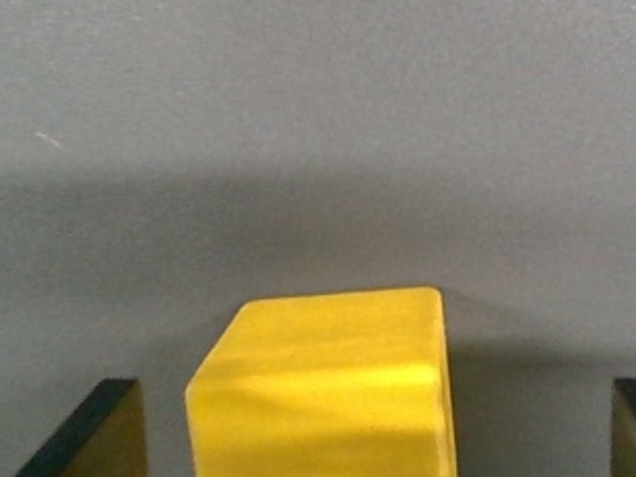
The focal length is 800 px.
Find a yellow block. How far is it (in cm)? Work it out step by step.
Pixel: (331, 449)
Edge pixels: (195, 463), (454, 441)
Apparent size = √((454 - 195)² + (463 - 441)²) = 260 px
Real size ≈ 4.8 cm
Depth = focal length · real size / apparent size = 800 · 4.8 / 260 = 14.8 cm
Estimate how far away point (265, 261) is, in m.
0.20
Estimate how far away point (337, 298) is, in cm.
19.3
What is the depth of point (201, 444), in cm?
14.5
